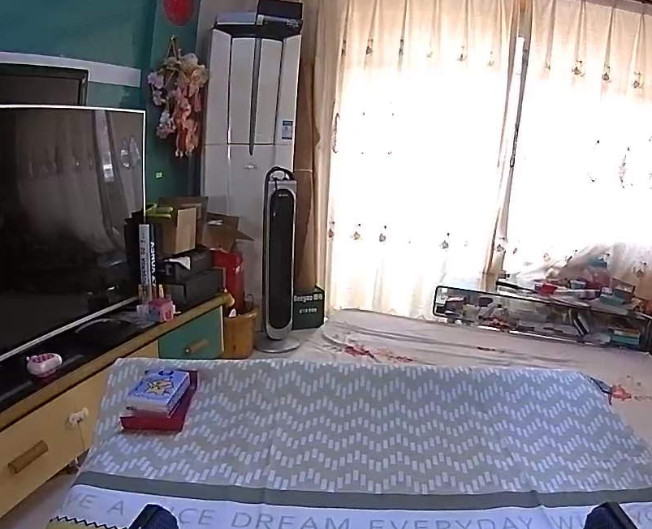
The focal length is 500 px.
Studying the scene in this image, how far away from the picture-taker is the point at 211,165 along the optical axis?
2641 millimetres

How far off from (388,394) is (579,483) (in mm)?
241

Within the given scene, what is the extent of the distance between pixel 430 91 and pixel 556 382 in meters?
2.541

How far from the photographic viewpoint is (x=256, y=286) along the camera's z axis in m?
2.677

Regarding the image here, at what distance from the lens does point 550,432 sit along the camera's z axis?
489 millimetres

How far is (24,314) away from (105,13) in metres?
1.404

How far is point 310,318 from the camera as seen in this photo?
2818 mm

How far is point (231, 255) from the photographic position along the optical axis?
98.01 inches

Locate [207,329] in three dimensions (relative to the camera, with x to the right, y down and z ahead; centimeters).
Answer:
(-53.5, 27.6, 220.3)

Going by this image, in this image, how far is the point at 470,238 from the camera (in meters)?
2.883

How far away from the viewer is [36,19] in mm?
1615

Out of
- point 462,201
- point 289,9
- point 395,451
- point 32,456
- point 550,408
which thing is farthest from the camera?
point 462,201

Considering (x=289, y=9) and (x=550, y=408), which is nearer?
(x=550, y=408)

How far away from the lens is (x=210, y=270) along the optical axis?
7.603 feet

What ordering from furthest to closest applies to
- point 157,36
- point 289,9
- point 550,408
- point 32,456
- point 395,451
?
point 289,9
point 157,36
point 32,456
point 550,408
point 395,451

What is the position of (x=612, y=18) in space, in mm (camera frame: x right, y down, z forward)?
(1593, -1571, 2358)

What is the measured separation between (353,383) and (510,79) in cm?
262.0

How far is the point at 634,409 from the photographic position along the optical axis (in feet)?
5.307

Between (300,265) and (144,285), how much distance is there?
1082 millimetres

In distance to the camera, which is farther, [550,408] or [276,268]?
[276,268]

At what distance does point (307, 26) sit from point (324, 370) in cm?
287.8

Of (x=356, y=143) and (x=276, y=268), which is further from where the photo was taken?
(x=356, y=143)

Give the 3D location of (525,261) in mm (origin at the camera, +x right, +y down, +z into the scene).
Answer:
(1168, -49, 2801)
